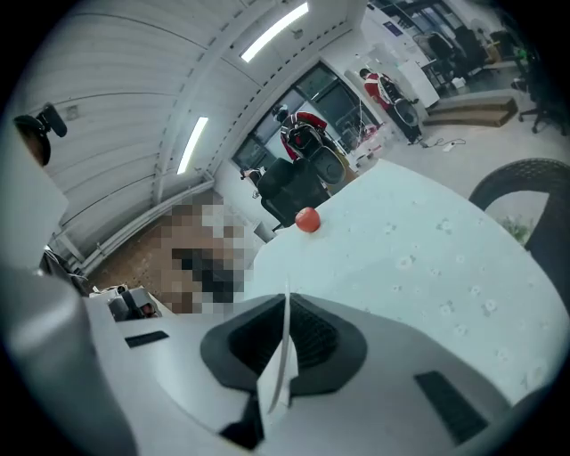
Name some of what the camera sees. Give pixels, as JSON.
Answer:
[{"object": "plate", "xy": [274, 373]}]

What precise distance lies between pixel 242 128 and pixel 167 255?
11.540ft

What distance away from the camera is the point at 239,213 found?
402.1 centimetres

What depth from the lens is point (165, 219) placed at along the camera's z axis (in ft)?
8.080

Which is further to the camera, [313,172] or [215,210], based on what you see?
[215,210]

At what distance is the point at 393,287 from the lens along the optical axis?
0.474ft

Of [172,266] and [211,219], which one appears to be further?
[211,219]

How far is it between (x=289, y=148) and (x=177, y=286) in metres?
3.063

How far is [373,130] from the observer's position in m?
2.322

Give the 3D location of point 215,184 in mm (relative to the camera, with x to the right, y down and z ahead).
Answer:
(-2340, -1433, 3943)

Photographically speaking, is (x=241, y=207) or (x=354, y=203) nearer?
(x=354, y=203)

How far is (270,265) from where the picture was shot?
1.656ft

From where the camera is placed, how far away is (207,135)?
93.18 inches

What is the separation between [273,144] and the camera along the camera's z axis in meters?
3.338

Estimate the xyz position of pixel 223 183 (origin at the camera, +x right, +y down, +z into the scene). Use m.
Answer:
(-2.013, -1.443, 3.867)

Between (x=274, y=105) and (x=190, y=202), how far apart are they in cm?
343.8

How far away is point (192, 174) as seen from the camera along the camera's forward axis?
10.161 feet

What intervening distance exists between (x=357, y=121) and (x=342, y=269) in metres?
3.920
